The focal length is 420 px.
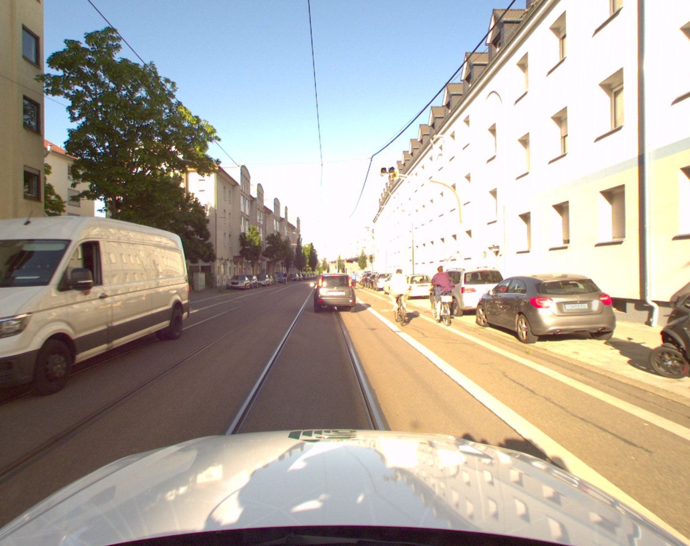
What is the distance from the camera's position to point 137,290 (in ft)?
25.0

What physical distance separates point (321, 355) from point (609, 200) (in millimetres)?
10045

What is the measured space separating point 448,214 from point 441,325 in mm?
15866

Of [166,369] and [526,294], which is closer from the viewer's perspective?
[166,369]

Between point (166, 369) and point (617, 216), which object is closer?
point (166, 369)

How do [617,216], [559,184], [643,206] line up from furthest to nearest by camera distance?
[559,184], [617,216], [643,206]

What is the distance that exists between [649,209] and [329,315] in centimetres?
964

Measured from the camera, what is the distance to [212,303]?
2120cm

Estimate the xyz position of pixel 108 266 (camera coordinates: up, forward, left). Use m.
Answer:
(0.10, 6.73, 4.00)

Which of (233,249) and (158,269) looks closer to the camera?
(158,269)

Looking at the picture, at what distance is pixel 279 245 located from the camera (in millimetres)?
67155

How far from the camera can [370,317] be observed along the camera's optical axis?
14.4 metres

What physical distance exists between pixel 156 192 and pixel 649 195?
56.3ft

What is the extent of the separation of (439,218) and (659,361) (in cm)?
2350

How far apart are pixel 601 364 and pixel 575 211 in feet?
26.8

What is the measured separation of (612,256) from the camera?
12222 millimetres

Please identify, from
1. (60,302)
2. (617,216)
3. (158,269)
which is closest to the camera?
(60,302)

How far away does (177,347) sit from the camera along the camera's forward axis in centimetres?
851

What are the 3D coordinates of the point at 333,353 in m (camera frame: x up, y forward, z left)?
(-1.51, 7.99, 0.28)

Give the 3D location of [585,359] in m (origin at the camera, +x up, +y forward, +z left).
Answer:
(-1.47, 7.51, -4.08)

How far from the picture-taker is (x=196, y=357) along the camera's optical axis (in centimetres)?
754

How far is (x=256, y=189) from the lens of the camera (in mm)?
63443

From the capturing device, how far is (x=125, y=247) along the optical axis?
744 centimetres
